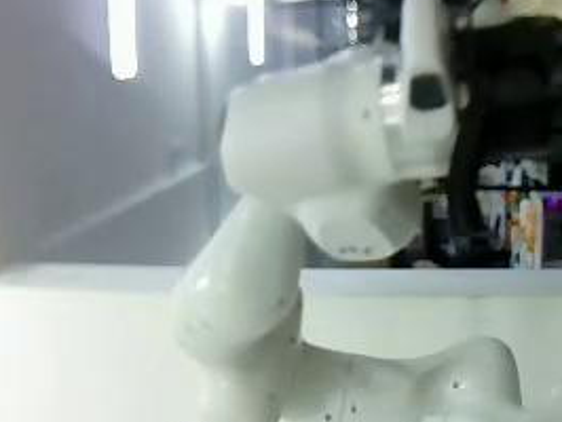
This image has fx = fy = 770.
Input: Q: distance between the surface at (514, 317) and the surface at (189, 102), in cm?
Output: Best guess: 220.1 centimeters.
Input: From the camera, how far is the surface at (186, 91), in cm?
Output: The depth is 365.4 centimeters.
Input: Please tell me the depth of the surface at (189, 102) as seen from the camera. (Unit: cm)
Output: About 368.5 centimeters.
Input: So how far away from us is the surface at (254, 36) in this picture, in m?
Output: That's 4.041 meters.
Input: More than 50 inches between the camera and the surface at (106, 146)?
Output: yes
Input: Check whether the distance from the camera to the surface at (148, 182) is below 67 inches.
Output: no
